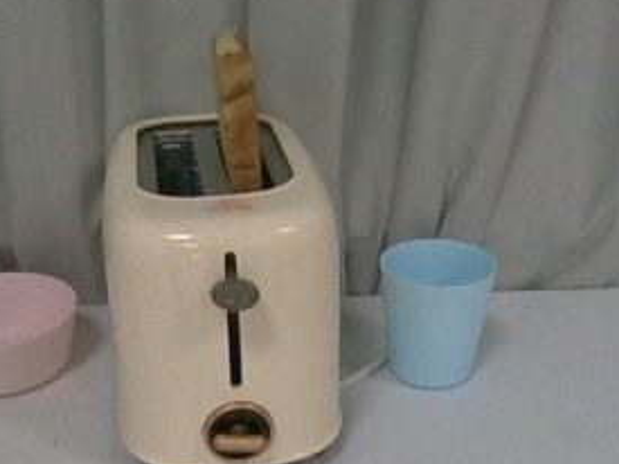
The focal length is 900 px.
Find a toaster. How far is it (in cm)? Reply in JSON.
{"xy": [221, 275], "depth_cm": 45.9}
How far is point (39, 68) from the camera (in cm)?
59.9
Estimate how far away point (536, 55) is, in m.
0.615
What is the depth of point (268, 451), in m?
0.507
